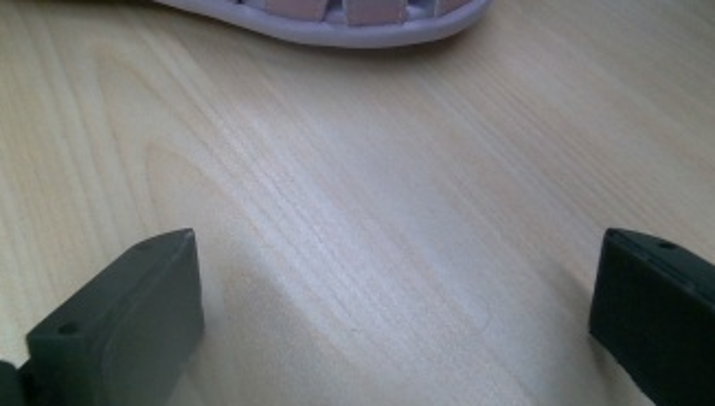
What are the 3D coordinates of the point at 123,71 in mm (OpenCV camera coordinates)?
(-68, -38, 139)

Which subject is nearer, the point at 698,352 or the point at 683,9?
the point at 698,352

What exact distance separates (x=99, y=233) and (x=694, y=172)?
0.482 feet

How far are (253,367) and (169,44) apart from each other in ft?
0.332

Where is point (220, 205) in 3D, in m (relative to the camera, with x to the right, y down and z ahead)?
(-0.033, 0.001, 0.116)

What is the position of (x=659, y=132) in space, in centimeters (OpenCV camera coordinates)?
(8.0, -1.8, 12.7)

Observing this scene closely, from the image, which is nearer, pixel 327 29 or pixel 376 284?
pixel 376 284

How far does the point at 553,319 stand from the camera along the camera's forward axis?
0.101 metres

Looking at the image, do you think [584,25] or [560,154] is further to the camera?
[584,25]

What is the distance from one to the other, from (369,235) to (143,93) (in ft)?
0.254

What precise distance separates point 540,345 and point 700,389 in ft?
0.123

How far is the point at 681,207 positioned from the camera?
115 mm

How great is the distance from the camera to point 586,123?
0.421 ft

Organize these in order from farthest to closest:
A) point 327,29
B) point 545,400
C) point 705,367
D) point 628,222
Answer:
point 327,29 → point 628,222 → point 545,400 → point 705,367

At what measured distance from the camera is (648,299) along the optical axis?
2.85 inches

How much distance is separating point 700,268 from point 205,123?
0.113m

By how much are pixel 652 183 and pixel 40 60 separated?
6.81 inches

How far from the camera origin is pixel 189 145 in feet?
0.411

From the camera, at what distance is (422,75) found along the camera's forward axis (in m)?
0.138

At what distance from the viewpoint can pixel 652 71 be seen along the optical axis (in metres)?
0.138

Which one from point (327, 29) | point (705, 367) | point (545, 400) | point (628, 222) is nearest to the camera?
point (705, 367)

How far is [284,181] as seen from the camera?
0.393 ft

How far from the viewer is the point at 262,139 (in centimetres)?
12.6
